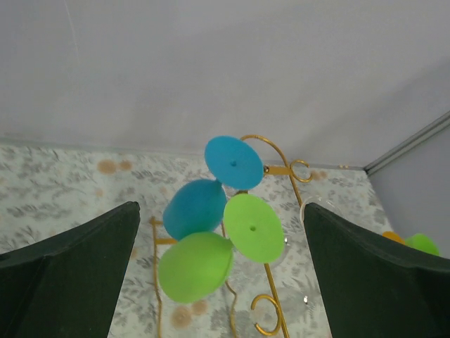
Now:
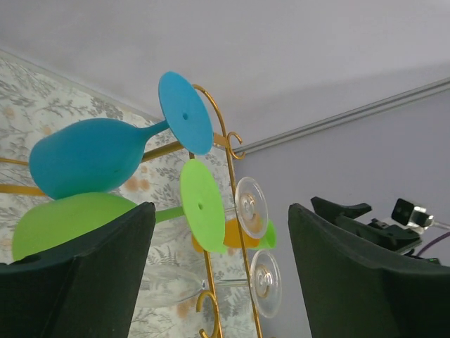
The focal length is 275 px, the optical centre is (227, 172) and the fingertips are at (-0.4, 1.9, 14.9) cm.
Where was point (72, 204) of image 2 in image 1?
[183, 244]
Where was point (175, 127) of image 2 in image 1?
[221, 175]
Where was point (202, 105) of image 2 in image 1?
[250, 151]
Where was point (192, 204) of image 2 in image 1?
[239, 227]
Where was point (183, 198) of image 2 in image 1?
[225, 225]
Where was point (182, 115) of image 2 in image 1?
[230, 164]
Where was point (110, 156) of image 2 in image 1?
[200, 205]
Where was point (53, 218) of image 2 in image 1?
[174, 255]
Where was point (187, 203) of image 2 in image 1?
[230, 227]
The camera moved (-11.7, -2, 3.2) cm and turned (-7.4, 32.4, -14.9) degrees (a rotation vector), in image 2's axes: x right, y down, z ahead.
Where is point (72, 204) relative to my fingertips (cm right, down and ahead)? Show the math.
Same point in image 1: (183, 244)
Lens distortion: small
Corrected for the turn = (183, 244) rotated by (7.4, -32.4, 14.9) degrees = (-31, 181)
Shift in x = -31 - 72 = -103 px
Pixels from centre = -31 - 227 = -258 px
Depth = (focal length * move right - pixels from centre * move ahead) / shift = (275 * (-11.7) - (-258) * 3.2) / (-103) = (-3217.5 - (-825.6)) / (-103) = -2391.9 / (-103) = 23.2 cm
Right of the camera: about -13.3 cm
Down from the camera: about 2.7 cm
Offset = (right, down, depth) - fingertips = (-13.3, 2.7, 23.2) - (-0.4, 1.9, 14.9) = (-12.9, 0.8, 8.3) cm
Between the fingers? no
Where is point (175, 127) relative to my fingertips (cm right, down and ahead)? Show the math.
Same point in image 1: (221, 175)
Lens distortion: small
Corrected for the turn = (221, 175) rotated by (7.4, -32.4, 14.9) degrees = (50, 110)
Shift in x = 50 - 175 = -125 px
Pixels from centre = 50 - 227 = -177 px
Depth = (focal length * move right - pixels from centre * move ahead) / shift = (275 * (-11.7) - (-177) * 3.2) / (-125) = (-3217.5 - (-566.4)) / (-125) = -2651.1 / (-125) = 21.2 cm
Right of the camera = (x - centre x) * depth / focal length = (175 - 227) * 21.2 / 275 = -4.0 cm
Down from the camera = (y - centre y) * depth / focal length = (127 - 172) * 21.2 / 275 = -3.5 cm
Offset = (right, down, depth) - fingertips = (-4.0, -3.5, 21.2) - (-0.4, 1.9, 14.9) = (-3.6, -5.4, 6.3) cm
Between the fingers? no
